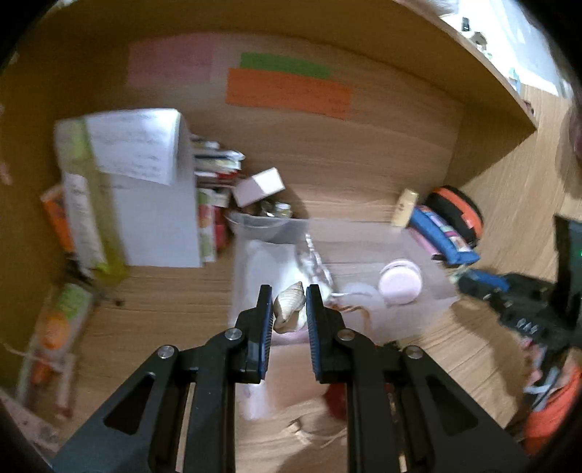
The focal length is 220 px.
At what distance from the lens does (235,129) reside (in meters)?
0.323

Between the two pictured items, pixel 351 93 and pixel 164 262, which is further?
pixel 351 93

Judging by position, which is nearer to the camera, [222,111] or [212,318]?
[212,318]

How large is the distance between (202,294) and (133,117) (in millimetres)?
217

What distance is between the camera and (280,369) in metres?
0.143

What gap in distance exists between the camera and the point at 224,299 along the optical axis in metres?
0.259

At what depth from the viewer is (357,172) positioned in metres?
0.415

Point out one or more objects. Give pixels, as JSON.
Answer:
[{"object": "tan spiral seashell", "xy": [289, 307]}, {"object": "clear plastic bin", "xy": [429, 255]}]

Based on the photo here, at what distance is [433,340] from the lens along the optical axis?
0.233 meters

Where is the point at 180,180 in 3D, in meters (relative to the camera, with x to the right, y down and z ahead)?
(-0.124, -0.061, 0.224)

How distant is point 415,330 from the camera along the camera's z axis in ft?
0.769

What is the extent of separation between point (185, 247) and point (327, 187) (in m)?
0.277

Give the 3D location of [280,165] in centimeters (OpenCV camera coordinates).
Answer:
(-1.8, -12.1, 37.6)

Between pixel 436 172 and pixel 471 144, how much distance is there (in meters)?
0.122

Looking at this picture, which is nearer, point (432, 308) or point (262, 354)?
point (262, 354)

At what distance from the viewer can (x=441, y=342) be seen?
0.749 ft

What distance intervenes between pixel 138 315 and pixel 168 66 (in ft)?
1.171

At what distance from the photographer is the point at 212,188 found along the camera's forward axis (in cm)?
26.7
